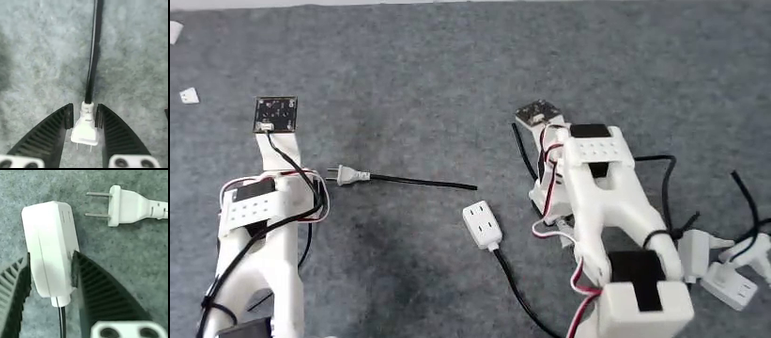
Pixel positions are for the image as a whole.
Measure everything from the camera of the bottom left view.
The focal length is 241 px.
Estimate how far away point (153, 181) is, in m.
0.150
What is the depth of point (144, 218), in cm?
14.9
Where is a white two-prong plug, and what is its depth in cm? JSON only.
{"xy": [128, 206], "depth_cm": 13.9}
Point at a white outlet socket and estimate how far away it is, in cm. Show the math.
Pixel: (48, 236)
Edges: (44, 202), (63, 306)
Size in pixels = sqrt((63 - 44)**2 + (306 - 202)**2) = 106 px
Actual size ~ 5.6 cm
Depth = focal length * actual size / size in pixels = 241 * 5.6 / 106 = 12.7 cm
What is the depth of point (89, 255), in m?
0.151
